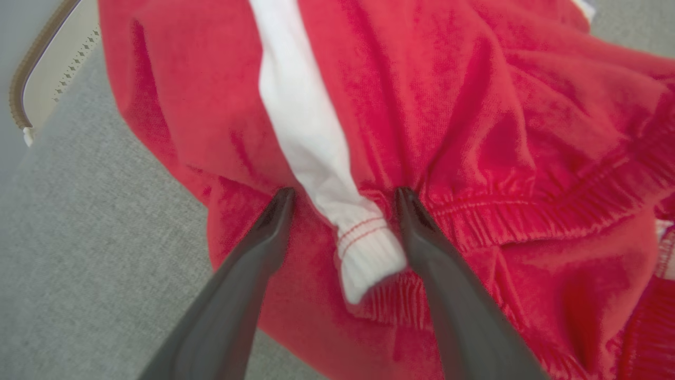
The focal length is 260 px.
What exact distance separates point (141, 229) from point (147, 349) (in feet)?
0.16

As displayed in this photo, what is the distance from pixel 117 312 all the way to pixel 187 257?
0.04 metres

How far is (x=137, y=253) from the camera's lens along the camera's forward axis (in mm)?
106

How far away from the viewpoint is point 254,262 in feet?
0.24

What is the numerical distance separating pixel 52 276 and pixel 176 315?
0.06 m

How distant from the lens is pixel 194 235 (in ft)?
0.34

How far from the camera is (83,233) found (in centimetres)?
10.8

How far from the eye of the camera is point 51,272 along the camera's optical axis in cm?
10.7

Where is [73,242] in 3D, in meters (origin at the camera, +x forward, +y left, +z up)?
(0.108, 0.117, -0.027)

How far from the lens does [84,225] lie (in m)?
0.11

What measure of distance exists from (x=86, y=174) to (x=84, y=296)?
5.4 centimetres

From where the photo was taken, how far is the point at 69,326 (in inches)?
4.13

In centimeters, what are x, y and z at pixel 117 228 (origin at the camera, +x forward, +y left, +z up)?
(10.7, 9.5, -2.0)

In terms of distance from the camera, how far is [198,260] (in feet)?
0.34
